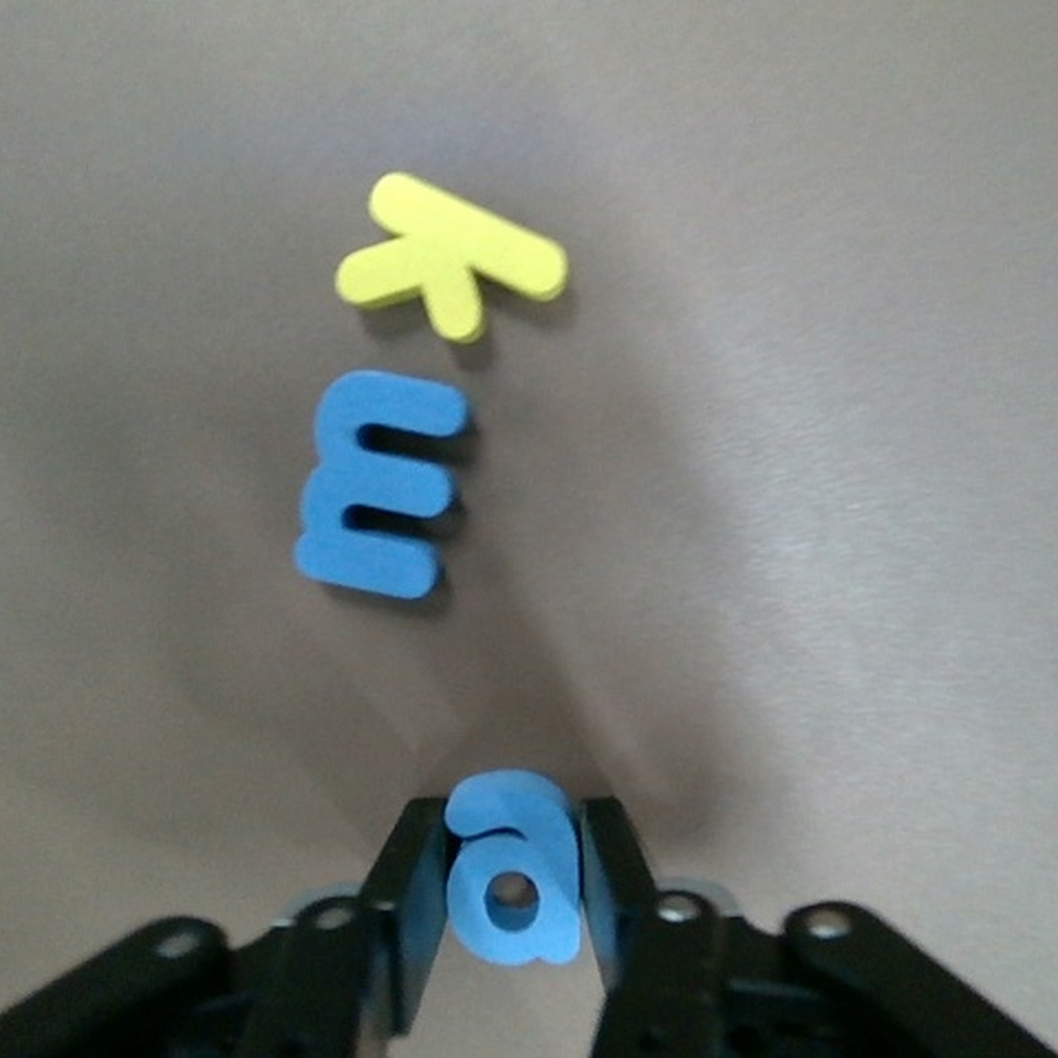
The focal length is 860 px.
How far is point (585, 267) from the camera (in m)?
0.145
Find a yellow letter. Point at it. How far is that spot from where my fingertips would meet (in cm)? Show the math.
Where the fingertips would meet: pixel (519, 842), depth ~ 16.4 cm
Yellow letter: pixel (452, 254), depth ~ 13.8 cm
Ahead = object depth - fingertip depth = 13.8 - 16.4 = -2.6 cm
Right of the fingertips ~ -0.9 cm
Down from the fingertips ~ -10.5 cm
Distance = sqrt(ahead**2 + right**2 + down**2) = sqrt((-2.6)**2 + (-0.9)**2 + (-10.5)**2) = 10.9 cm
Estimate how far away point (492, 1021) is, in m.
0.159
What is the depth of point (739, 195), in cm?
14.3
